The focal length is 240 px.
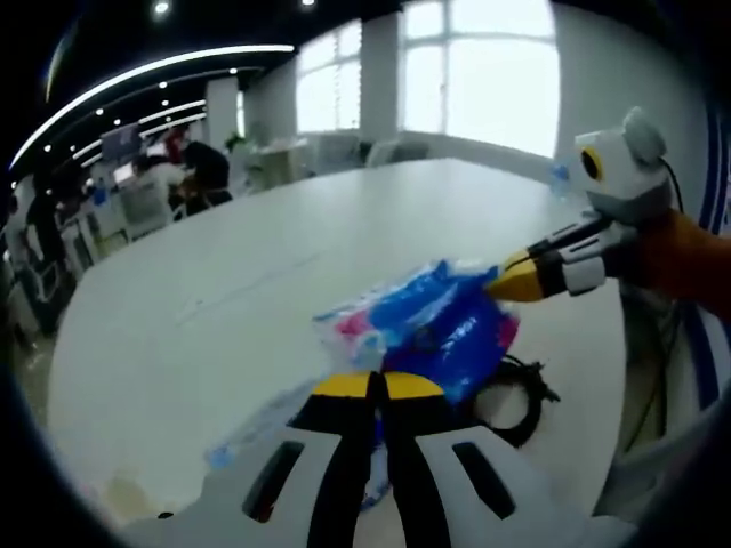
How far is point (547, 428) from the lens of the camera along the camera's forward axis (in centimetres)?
16.5

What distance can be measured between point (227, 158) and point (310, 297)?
2.224m

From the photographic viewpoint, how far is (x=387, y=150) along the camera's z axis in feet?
4.256

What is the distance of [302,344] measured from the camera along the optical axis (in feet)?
0.911

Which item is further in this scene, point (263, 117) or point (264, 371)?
point (263, 117)

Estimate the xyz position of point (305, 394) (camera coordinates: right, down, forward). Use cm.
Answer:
(-6.9, 12.5, 21.1)

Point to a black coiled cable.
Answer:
(514, 394)

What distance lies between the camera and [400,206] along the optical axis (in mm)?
700

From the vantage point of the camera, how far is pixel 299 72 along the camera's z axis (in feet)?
10.248

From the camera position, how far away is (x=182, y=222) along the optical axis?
2.179 ft

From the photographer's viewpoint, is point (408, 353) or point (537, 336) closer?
point (408, 353)

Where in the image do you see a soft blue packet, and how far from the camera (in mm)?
[440,325], 150 mm

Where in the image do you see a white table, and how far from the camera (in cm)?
[229,285], 36.9 cm

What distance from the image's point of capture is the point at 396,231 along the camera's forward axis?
21.53 inches

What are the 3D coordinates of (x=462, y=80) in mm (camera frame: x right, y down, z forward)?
(852, -1848, 1739)

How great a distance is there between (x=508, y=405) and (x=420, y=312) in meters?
0.173

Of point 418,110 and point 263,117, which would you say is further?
point 263,117

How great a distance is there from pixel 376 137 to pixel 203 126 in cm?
403.2

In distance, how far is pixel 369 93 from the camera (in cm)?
245.0

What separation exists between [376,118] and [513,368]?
120.05 inches
